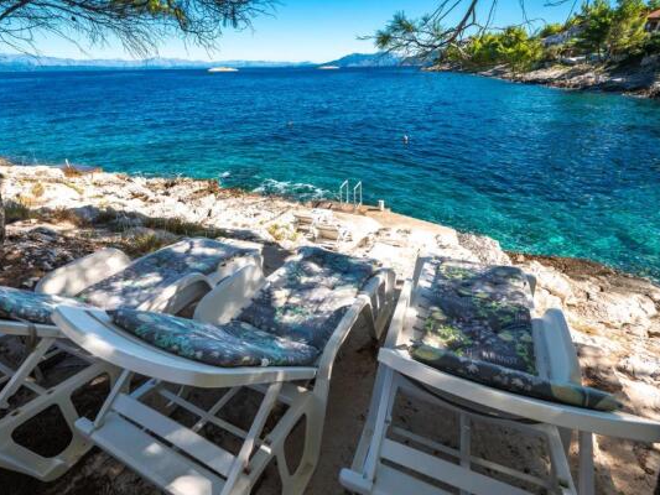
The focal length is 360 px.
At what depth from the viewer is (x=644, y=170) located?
15.5 m

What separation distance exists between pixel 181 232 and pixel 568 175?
15.5 meters

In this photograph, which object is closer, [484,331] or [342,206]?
[484,331]

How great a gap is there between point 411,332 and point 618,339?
3.00 meters

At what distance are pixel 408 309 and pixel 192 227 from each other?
473cm

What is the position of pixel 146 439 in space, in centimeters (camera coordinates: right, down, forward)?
(-88, 93, 169)

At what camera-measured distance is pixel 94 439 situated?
5.36ft

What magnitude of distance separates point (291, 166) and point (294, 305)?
14.4 meters

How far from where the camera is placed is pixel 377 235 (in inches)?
306

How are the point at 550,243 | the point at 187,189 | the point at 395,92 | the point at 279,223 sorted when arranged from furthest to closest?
the point at 395,92 > the point at 187,189 > the point at 550,243 > the point at 279,223

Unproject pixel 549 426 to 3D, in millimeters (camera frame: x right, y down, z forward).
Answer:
(1108, 909, 1890)

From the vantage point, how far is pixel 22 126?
27.3 metres

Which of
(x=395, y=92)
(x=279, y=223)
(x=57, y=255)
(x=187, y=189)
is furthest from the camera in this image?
(x=395, y=92)

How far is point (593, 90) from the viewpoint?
133ft

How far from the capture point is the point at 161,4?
394cm

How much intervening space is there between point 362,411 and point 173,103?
161 ft

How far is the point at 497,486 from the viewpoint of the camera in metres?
1.53

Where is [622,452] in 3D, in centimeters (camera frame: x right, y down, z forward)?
(179, 126, 231)

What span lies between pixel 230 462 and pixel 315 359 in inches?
30.9

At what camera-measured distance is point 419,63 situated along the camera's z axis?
330cm

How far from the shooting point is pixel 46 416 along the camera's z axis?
2.16m

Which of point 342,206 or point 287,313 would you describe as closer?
point 287,313

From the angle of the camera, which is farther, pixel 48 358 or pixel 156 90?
pixel 156 90
